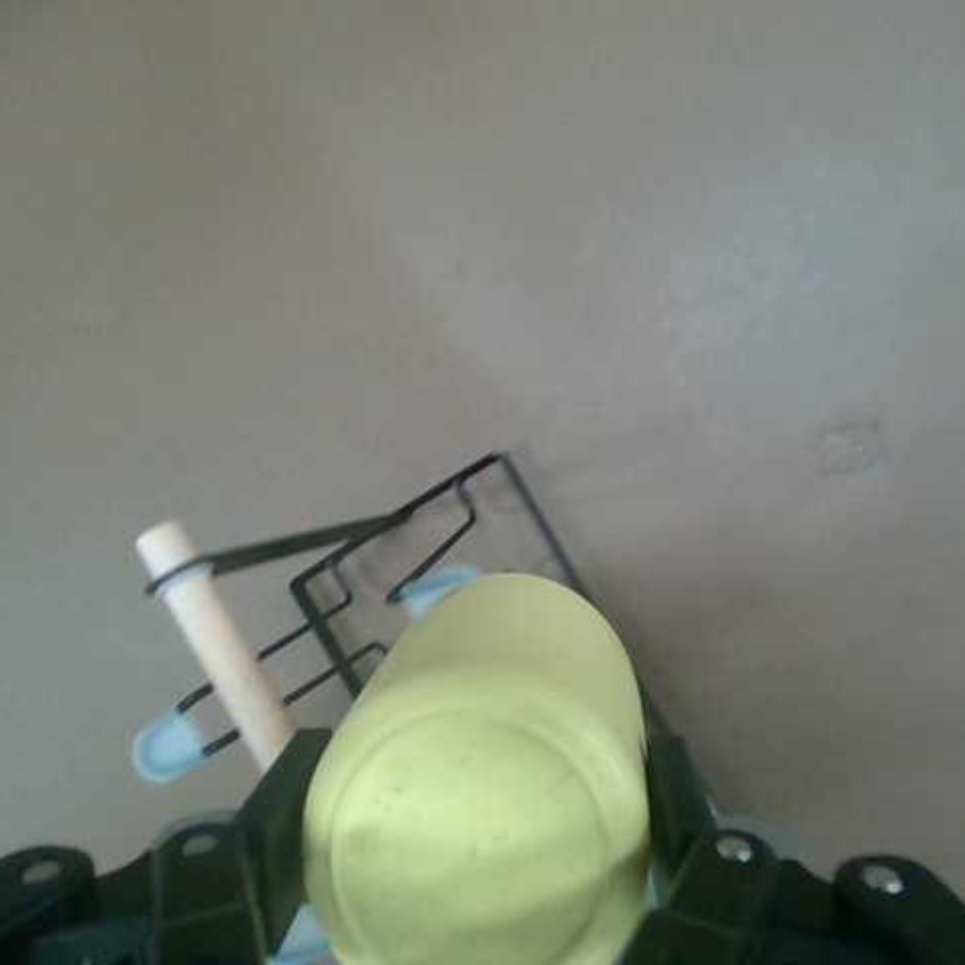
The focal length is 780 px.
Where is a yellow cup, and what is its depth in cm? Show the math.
Position in the image: (475, 809)
Opposite edges: (318, 769), (642, 769)
Span in the image = 642 - 318 = 324 px
True span ~ 5.3 cm
Depth = focal length * true span / span in the image = 780 * 5.3 / 324 = 12.8 cm
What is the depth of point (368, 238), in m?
0.389
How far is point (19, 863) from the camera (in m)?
0.105
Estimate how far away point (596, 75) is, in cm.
36.3
